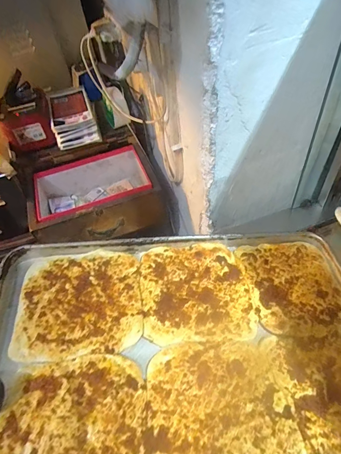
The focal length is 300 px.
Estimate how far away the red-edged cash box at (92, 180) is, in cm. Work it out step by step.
Edge pixels: (35, 199), (143, 166)
Actual size ≈ 31.7 cm
Size in pixels = √((143 - 35)² + (199 - 166)²) = 113 px
Distance from the camera = focal length × actual size / size in pixels = 300 × 31.7 / 113 = 84.2 cm
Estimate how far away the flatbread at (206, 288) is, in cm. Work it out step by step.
Edge pixels: (142, 299), (257, 299)
Actual size ≈ 19.9 cm
Size in pixels = 257 - 142 = 115 px
Distance from the camera = focal length × actual size / size in pixels = 300 × 19.9 / 115 = 51.9 cm
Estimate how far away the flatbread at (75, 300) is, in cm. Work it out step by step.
Edge pixels: (16, 316), (142, 316)
Actual size ≈ 20.4 cm
Size in pixels = 142 - 16 = 126 px
Distance from the camera = focal length × actual size / size in pixels = 300 × 20.4 / 126 = 48.6 cm
